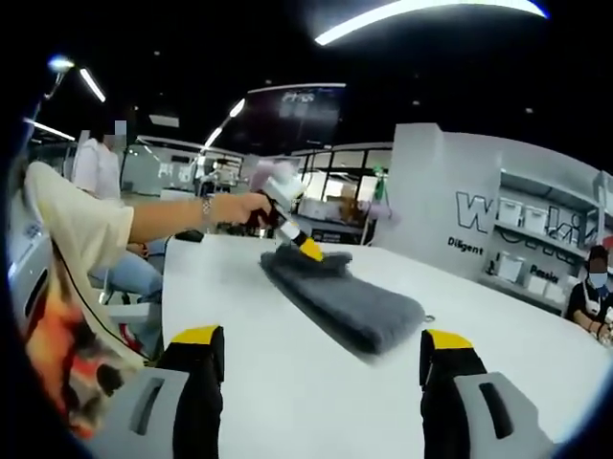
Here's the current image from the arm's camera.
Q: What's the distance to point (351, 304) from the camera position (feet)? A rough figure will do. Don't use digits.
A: One foot.
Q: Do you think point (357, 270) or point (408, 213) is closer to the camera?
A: Point (357, 270).
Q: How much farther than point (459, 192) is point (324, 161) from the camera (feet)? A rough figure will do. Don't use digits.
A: Nine feet.
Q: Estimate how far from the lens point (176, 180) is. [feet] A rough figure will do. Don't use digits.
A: Sixteen feet.
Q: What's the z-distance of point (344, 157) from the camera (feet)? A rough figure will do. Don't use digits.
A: Fifteen feet.
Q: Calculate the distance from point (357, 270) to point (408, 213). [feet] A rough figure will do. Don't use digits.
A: Eight feet.
